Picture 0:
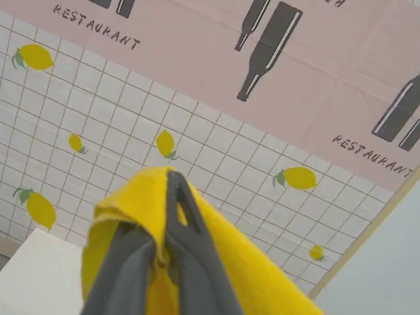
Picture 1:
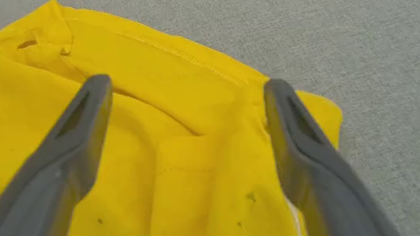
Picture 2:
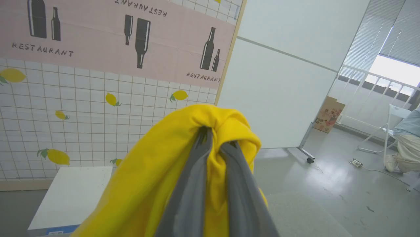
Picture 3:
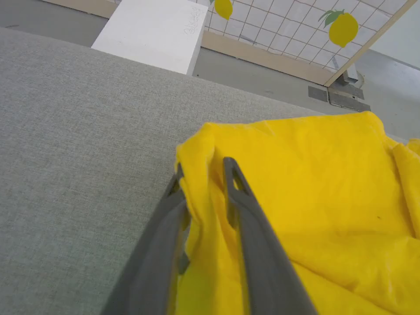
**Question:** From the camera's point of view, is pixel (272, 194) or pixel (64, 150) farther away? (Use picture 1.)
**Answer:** pixel (272, 194)

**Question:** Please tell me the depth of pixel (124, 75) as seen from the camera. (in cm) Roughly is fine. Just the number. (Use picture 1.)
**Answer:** 24

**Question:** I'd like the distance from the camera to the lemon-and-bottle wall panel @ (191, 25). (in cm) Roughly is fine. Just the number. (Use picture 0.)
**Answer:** 62

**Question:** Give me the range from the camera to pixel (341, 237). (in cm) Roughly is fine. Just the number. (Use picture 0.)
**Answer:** 80

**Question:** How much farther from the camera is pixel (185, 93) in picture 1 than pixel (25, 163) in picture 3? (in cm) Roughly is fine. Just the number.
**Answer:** 8

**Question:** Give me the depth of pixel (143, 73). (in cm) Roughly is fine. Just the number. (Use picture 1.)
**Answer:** 24

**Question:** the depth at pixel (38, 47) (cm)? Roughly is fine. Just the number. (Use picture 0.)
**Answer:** 62

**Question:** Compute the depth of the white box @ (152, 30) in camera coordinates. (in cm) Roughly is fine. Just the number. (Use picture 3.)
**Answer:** 51

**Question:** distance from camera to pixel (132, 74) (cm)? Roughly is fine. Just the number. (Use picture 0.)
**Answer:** 65

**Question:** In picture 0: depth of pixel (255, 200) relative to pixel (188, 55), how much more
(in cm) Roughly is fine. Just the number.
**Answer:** 12

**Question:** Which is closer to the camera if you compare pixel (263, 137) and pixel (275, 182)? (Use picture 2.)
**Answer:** pixel (275, 182)

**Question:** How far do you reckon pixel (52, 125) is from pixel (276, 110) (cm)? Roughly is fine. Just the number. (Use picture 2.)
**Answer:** 136

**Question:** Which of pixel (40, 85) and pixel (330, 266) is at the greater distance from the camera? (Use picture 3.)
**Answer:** pixel (40, 85)

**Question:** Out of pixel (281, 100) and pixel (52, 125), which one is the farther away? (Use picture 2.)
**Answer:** pixel (281, 100)

